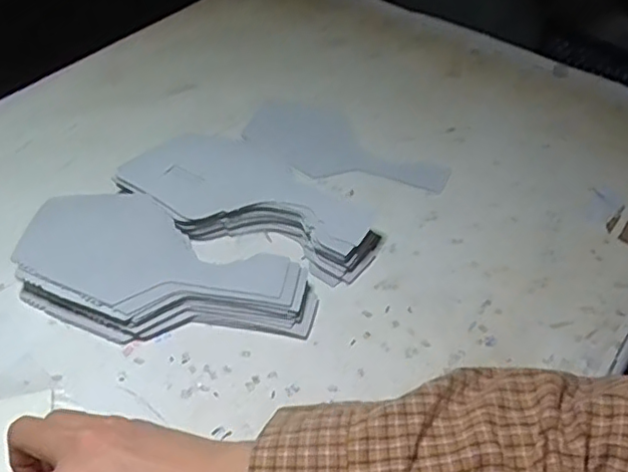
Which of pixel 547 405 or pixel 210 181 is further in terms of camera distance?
pixel 210 181

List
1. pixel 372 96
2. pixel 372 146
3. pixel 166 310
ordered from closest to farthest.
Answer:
pixel 166 310 → pixel 372 146 → pixel 372 96

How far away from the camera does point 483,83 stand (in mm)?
694

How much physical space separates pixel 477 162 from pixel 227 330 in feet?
0.946

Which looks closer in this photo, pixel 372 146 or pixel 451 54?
pixel 372 146

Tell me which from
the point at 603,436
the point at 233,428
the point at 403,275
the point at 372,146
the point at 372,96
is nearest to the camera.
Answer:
the point at 603,436

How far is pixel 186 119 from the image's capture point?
0.608 metres

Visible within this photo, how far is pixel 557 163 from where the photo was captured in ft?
1.924

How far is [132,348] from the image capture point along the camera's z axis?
0.437 m

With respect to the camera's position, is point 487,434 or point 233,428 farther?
point 233,428

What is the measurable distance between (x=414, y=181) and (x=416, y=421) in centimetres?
28.5

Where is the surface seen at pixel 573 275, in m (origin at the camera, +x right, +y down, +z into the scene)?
(0.200, 0.031, 0.487)

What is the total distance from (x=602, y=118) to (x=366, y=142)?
27.4 cm

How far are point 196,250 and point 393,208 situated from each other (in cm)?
17.0

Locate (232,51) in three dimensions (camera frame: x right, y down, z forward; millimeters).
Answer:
(-97, -219, 751)

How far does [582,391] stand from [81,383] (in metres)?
0.313

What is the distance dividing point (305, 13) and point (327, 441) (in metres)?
0.633

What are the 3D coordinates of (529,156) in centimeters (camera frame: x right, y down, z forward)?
(20.2, -7.5, 59.2)

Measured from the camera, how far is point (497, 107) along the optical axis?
0.666 m

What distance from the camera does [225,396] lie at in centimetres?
41.3

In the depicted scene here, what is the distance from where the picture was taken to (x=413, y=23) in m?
0.801

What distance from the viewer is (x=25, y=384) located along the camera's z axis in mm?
416

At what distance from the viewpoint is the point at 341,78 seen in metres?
0.689
